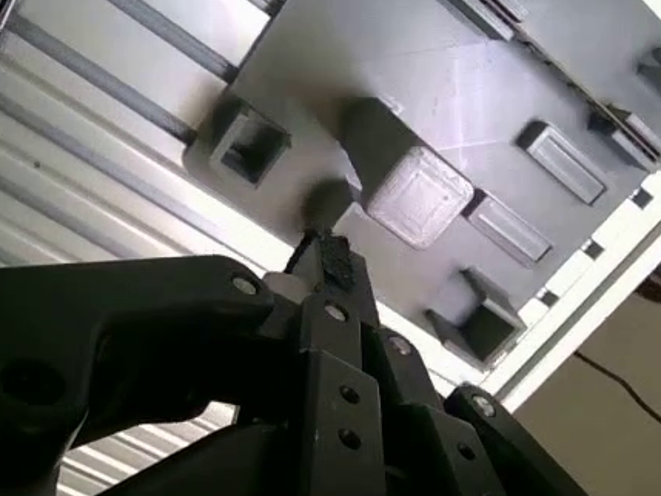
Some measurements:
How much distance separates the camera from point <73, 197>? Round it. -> 33 cm
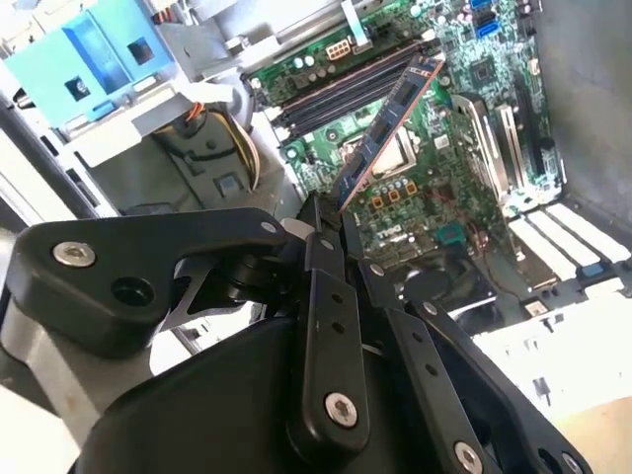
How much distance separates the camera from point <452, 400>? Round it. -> 8 cm
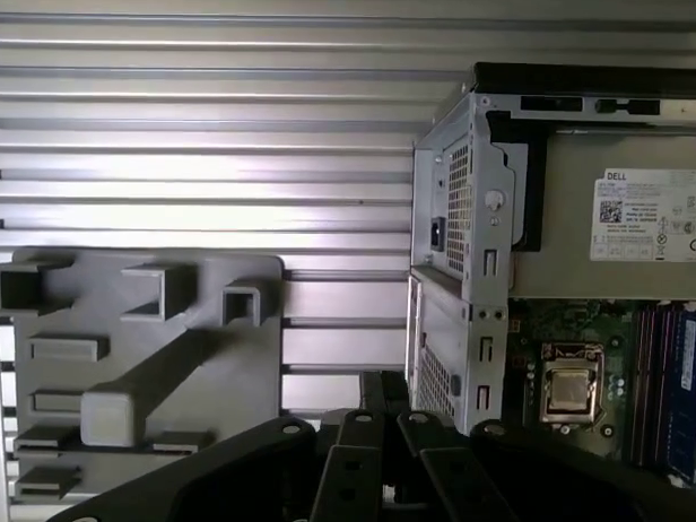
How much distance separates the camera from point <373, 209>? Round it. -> 36 cm
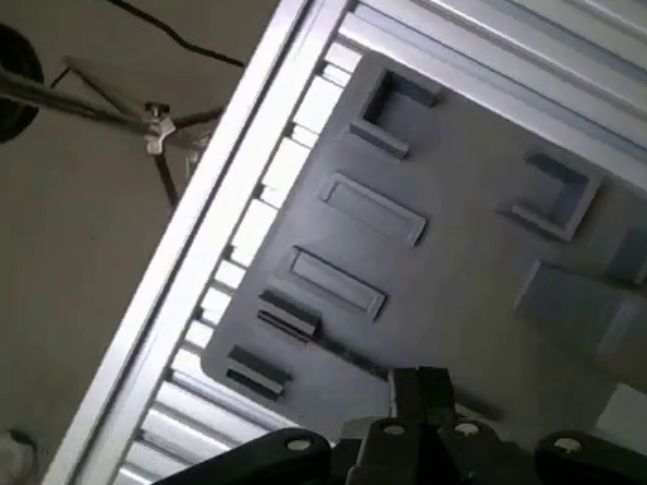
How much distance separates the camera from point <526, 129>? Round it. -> 32 cm
